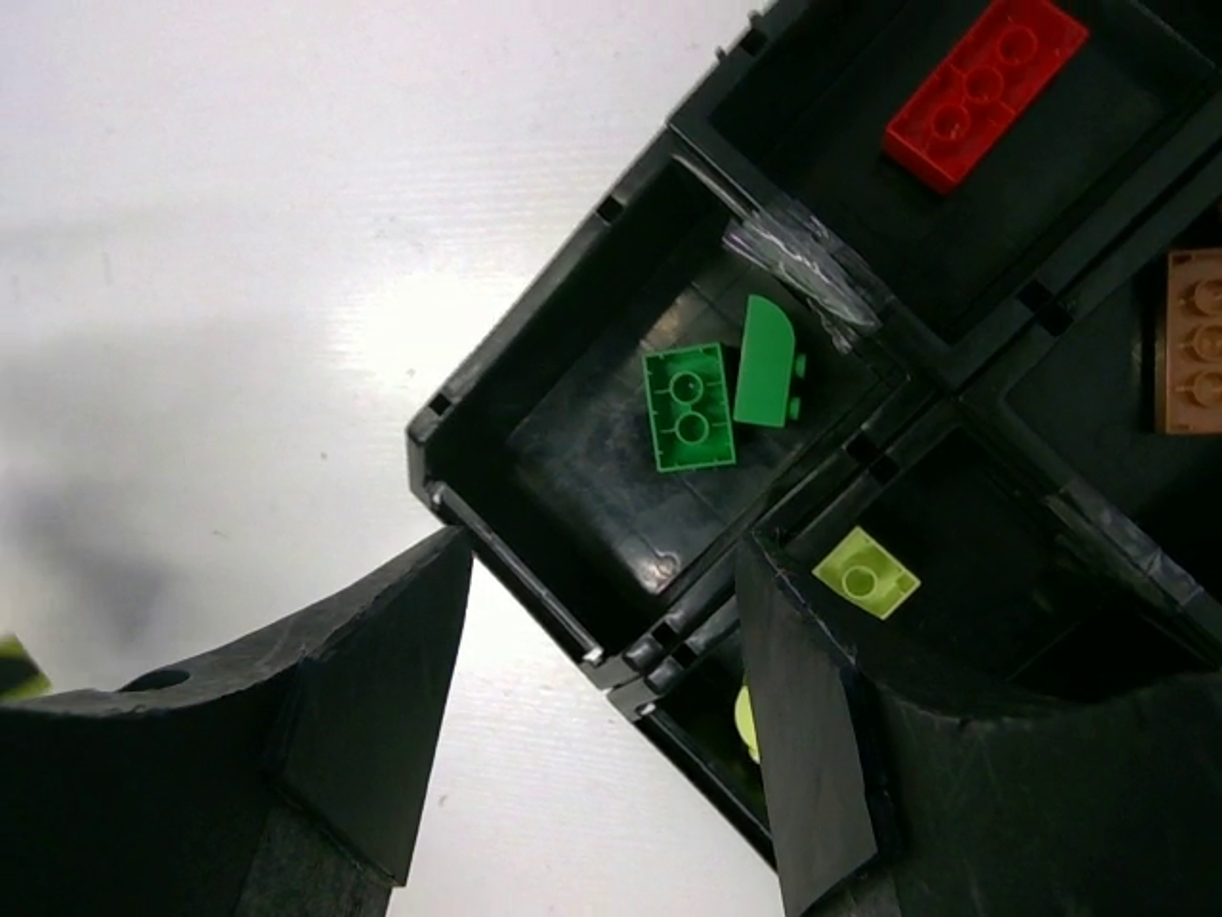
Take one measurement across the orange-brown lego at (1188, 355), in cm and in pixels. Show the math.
Actual size ~ 6.3 cm
Edges: (1188, 251), (1188, 434)
Size in the image = 434 - 251 = 183 px
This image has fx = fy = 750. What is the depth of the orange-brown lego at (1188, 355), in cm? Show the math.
Depth = focal length * actual size / size in the image = 750 * 6.3 / 183 = 25.8 cm
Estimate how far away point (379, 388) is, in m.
0.352
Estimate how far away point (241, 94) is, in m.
0.358
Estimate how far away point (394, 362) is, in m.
0.349
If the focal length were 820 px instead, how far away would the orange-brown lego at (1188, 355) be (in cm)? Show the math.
Depth = focal length * actual size / size in the image = 820 * 6.3 / 183 = 28.2 cm
